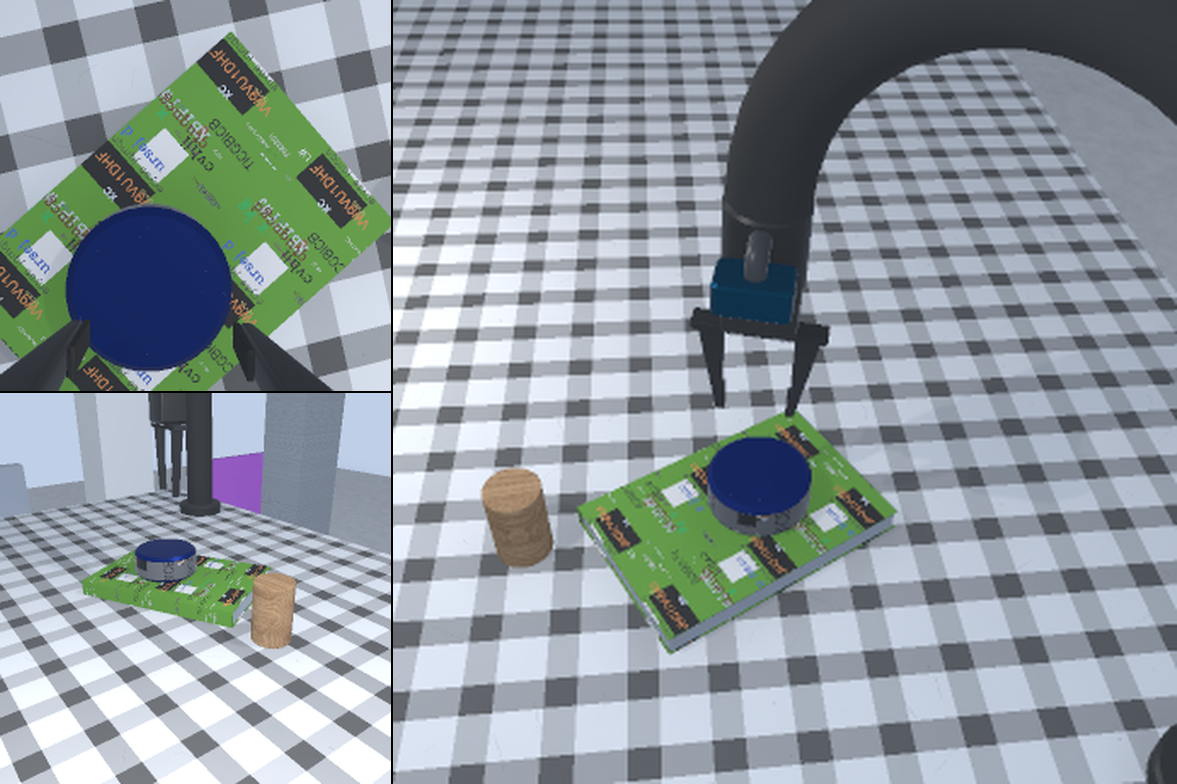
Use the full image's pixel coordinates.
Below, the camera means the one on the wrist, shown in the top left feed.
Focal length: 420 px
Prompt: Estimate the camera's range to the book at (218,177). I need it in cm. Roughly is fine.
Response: 25

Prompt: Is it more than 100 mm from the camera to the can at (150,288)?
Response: yes

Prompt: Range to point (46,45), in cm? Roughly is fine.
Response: 25

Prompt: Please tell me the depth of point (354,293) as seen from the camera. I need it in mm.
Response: 280

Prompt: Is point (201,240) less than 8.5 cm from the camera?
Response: no

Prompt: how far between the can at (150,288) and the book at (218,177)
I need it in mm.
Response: 76

